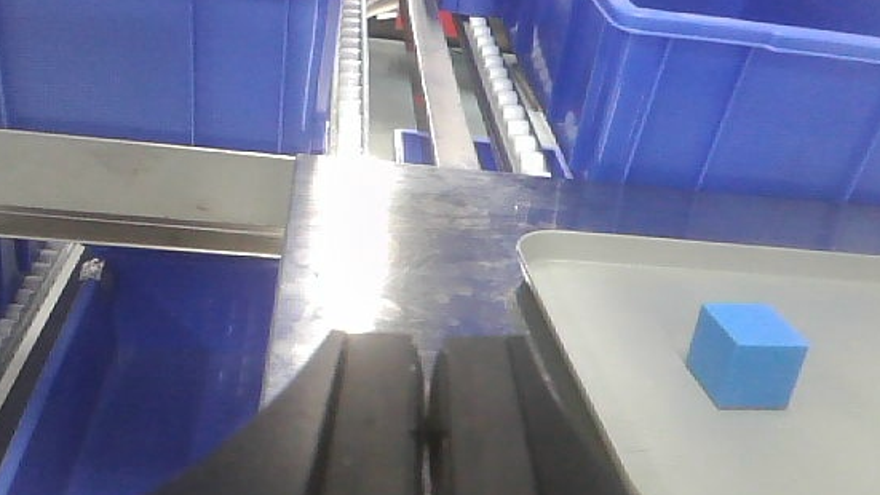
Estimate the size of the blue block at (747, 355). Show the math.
Physical size ≈ 4.8 cm
Edge pixels: (745, 408), (749, 303)
Size in pixels = √((749 − 745)² + (408 − 303)²) = 105 px
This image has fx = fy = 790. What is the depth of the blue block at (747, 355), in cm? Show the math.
Distance from the camera = focal length × physical size ÷ size in pixels = 790 × 4.8 ÷ 105 = 36.1 cm
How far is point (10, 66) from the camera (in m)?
0.55
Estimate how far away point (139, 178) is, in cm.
59.0
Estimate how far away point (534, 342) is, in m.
0.41
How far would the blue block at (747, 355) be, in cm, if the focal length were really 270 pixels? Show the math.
Distance from the camera = focal length × physical size ÷ size in pixels = 270 × 4.8 ÷ 105 = 12.3 cm
